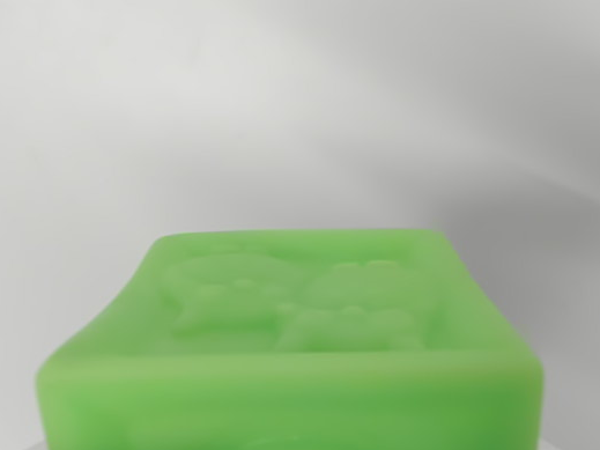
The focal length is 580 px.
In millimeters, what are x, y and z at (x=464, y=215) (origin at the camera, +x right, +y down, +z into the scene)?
(68, -4, 242)

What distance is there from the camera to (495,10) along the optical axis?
221 millimetres

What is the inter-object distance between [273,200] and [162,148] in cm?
4.9

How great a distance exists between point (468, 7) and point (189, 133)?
0.384 feet

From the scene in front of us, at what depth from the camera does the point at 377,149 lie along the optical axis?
236 mm

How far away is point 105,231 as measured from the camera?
0.810 feet

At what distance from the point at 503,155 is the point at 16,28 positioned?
0.194 metres

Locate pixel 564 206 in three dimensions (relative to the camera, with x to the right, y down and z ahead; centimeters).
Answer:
(10.9, -0.8, 24.0)

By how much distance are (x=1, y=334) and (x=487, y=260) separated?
213 millimetres

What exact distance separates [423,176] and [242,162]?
74 mm

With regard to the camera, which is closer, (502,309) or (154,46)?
(154,46)

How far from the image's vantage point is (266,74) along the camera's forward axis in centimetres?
22.9

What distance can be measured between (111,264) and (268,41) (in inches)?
4.44

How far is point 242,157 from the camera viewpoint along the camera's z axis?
0.238m

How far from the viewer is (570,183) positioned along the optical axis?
0.237 metres

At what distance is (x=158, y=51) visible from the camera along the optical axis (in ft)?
0.749

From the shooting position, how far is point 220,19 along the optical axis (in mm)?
225

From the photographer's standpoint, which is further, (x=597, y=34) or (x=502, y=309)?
(x=502, y=309)

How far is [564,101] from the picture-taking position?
22.9 centimetres

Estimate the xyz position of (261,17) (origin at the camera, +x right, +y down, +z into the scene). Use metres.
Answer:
(-0.014, -0.078, 0.224)

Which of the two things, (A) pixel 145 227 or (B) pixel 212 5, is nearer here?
(B) pixel 212 5
